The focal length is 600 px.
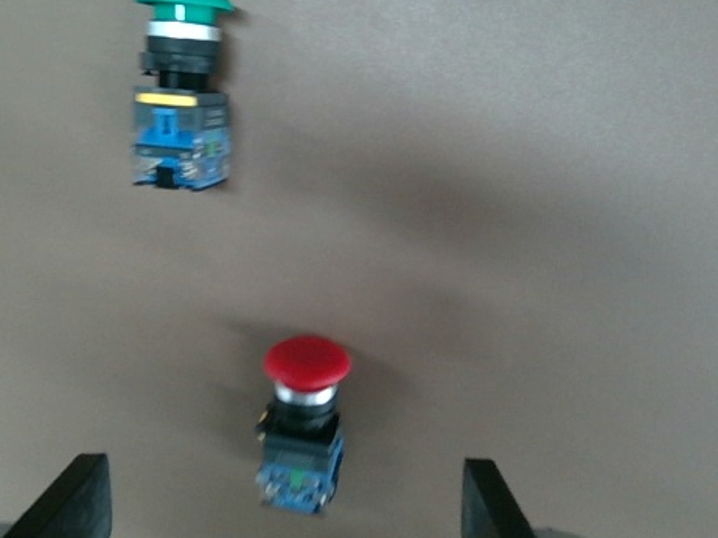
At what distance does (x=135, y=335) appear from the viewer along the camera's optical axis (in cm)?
30.2

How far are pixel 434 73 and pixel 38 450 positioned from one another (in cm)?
29.3

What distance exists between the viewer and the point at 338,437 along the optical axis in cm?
28.8

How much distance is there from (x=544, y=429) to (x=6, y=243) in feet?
0.92

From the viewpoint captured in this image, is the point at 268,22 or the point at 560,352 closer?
the point at 268,22

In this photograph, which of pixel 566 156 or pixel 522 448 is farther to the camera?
pixel 522 448

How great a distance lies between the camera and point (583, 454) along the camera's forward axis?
0.949 feet

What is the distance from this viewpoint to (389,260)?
27.4 centimetres

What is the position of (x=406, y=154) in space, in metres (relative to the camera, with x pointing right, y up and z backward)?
(0.020, 0.049, -0.259)

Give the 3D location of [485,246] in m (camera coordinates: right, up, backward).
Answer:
(0.055, 0.010, -0.266)

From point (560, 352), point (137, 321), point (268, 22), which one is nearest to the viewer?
point (268, 22)

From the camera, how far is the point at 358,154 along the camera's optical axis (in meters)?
0.26

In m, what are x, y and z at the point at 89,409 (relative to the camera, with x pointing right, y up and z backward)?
(-0.146, -0.076, -0.319)

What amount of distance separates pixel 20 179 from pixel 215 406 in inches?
5.85

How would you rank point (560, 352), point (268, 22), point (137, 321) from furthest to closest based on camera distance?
point (137, 321) > point (560, 352) > point (268, 22)

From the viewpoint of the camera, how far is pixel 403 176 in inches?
10.29

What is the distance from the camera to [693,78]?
23.7 cm

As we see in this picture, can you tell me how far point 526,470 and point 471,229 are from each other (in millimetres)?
123

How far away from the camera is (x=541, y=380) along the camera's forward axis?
0.28 m

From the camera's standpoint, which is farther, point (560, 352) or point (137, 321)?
point (137, 321)

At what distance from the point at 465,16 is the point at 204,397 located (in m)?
0.22

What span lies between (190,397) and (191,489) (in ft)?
0.18

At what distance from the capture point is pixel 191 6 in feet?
0.74
